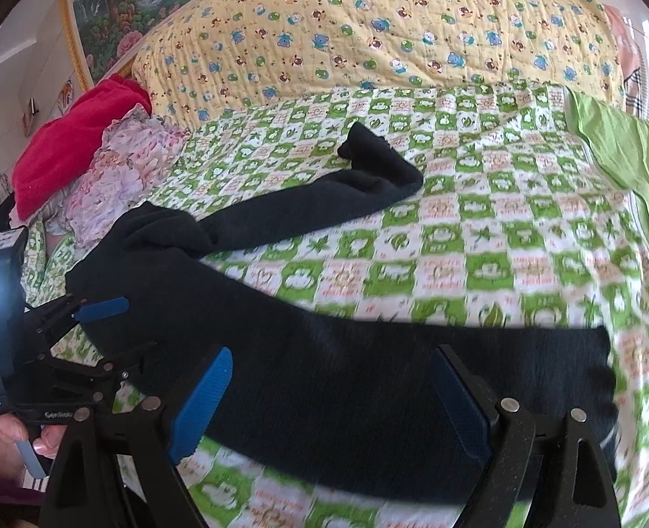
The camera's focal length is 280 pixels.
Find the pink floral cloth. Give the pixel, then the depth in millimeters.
(123, 169), 522 millimeters
